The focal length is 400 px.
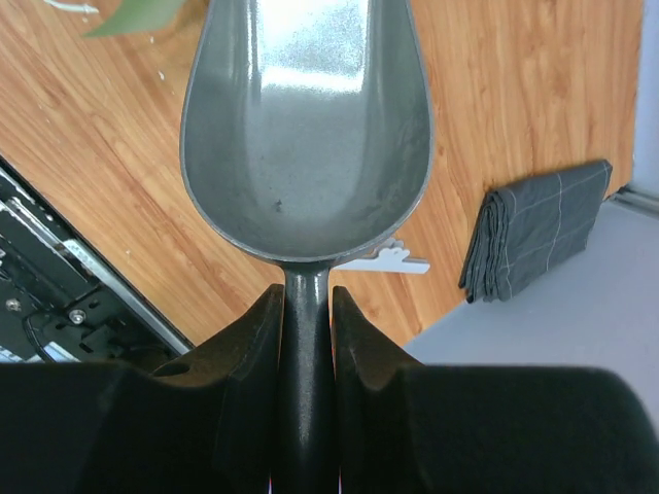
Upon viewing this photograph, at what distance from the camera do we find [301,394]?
104 mm

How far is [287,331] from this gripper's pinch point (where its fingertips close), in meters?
0.03

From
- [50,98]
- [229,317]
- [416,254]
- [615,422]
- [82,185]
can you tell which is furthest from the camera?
[416,254]

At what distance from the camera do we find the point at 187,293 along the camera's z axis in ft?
1.40

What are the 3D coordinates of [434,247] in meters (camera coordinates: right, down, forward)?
(0.148, 0.004, 0.551)

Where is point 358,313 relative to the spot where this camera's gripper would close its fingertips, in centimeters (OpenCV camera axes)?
(1.6, 0.0, -3.6)

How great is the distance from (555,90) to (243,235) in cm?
54.4

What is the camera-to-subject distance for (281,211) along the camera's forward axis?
0.478 feet

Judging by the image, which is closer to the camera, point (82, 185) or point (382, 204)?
point (382, 204)

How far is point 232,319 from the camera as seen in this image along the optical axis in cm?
46.5

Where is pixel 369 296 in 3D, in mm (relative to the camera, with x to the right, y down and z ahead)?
(57, 71, 541)

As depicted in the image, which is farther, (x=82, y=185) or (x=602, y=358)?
(x=602, y=358)

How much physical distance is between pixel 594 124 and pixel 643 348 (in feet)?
1.05

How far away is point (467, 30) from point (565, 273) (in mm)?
442

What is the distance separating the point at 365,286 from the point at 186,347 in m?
0.23

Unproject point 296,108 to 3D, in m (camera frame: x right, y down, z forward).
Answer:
(-0.012, -0.053, 0.155)

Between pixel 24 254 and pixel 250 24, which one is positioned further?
pixel 24 254

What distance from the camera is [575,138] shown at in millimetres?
573

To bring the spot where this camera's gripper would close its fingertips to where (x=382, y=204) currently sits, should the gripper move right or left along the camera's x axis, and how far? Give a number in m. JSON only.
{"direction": "right", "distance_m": 0.026}

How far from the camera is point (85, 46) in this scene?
0.984ft

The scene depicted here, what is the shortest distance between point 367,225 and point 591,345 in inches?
22.79

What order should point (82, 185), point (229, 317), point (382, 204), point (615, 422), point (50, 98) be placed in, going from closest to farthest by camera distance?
point (615, 422) < point (382, 204) < point (50, 98) < point (82, 185) < point (229, 317)

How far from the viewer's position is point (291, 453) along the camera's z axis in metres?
0.10

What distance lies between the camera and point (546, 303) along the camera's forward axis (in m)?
0.64

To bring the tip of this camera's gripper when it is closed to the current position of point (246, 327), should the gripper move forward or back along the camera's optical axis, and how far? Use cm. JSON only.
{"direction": "back", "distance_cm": 4.8}

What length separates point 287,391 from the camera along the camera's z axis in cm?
10.4

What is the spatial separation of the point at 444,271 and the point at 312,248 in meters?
0.49
